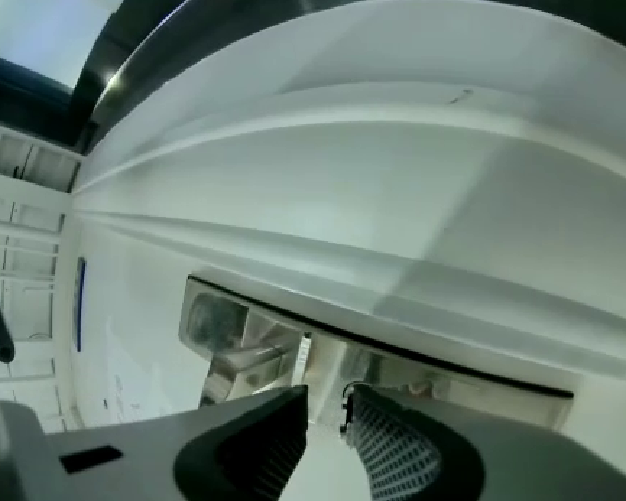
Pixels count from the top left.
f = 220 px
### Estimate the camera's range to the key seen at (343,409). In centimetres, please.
12 cm.

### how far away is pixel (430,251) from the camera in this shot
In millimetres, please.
88 mm.

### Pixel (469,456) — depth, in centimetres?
3 cm.

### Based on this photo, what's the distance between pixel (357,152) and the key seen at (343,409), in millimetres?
149 mm.

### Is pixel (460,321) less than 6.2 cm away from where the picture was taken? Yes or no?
No.

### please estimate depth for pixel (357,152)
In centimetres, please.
10 cm.

